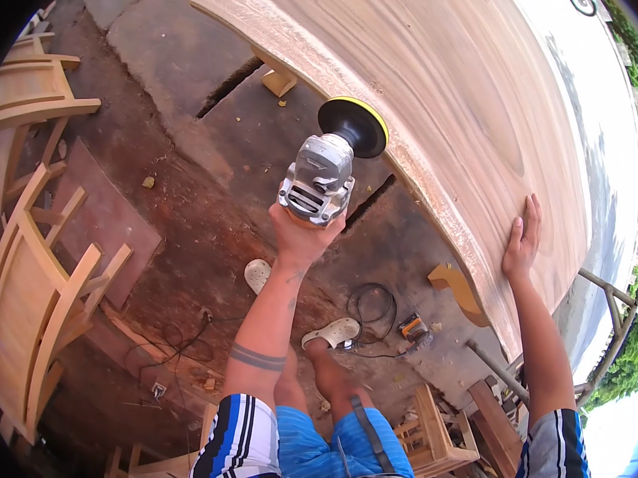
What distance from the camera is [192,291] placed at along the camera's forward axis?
910 millimetres

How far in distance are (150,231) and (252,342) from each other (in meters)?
0.749

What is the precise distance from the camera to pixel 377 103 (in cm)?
24.9

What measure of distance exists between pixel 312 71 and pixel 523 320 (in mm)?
480

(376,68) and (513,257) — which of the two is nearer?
(376,68)

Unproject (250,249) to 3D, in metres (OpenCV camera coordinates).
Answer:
(-0.236, 0.035, 0.829)

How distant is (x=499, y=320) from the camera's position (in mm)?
396

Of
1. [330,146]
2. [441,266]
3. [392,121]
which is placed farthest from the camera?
[441,266]

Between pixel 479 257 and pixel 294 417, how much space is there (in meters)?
0.489

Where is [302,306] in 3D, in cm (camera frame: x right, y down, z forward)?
(-6.5, 26.9, 94.7)

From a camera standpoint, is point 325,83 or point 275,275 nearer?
point 325,83

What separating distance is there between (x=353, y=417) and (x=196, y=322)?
0.781 meters

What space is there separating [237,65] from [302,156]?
647 millimetres

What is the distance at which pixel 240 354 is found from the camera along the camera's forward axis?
302mm

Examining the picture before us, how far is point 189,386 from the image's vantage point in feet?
3.357

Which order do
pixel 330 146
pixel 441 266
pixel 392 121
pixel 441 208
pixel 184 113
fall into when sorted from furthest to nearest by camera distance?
1. pixel 441 266
2. pixel 184 113
3. pixel 441 208
4. pixel 392 121
5. pixel 330 146

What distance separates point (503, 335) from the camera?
16.50 inches

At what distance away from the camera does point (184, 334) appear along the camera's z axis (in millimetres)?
972

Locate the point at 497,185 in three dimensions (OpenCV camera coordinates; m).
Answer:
(0.278, -0.087, 0.304)

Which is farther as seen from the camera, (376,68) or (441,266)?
(441,266)

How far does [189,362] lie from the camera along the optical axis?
101.8 cm

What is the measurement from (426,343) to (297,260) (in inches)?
31.97

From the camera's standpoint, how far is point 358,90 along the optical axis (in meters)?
0.242
